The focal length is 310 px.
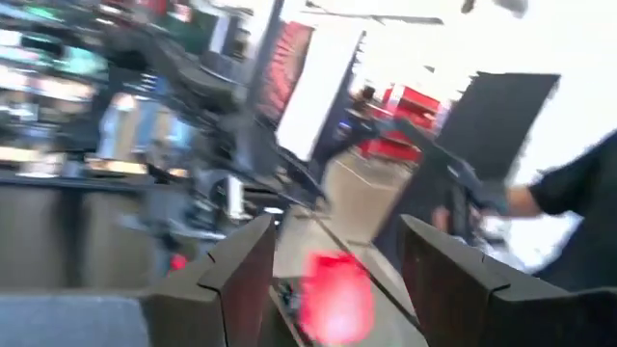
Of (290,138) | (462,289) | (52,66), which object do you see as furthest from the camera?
(290,138)

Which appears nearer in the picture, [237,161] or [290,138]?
[237,161]

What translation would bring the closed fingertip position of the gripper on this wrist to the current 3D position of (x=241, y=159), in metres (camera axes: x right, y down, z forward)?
(-0.088, -0.038, 0.242)

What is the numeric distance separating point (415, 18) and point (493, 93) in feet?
9.093

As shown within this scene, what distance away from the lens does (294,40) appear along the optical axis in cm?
354.8

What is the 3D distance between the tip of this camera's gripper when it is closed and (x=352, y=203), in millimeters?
3677

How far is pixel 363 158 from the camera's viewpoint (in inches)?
219.36

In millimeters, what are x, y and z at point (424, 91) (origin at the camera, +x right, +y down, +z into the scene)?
(1588, -1187, 4330)

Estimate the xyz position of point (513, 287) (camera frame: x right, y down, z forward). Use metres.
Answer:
(0.040, 0.022, 0.060)

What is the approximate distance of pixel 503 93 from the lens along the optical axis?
187.7 cm

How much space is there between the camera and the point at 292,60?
352.6 centimetres

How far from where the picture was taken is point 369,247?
2808 millimetres

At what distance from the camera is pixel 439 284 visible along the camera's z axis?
0.077 m

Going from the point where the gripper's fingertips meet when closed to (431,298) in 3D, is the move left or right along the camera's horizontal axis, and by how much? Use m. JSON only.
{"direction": "right", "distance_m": 0.021}

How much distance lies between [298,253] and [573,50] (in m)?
2.730

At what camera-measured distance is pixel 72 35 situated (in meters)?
1.547

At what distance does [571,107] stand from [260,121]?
2.826 meters

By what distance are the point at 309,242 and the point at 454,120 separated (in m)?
1.443

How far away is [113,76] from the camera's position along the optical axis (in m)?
0.547

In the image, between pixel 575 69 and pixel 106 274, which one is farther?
pixel 575 69

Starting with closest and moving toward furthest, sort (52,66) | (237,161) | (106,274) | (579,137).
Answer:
(237,161) < (106,274) < (52,66) < (579,137)

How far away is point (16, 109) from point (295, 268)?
1927mm

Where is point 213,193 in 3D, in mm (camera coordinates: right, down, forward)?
(-119, 21, 384)

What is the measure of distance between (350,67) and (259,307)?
2746 mm

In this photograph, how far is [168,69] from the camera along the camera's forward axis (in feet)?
1.448

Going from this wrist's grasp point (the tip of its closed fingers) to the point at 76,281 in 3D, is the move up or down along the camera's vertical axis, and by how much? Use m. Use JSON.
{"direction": "down", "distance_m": 0.146}

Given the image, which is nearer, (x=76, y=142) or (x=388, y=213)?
(x=76, y=142)
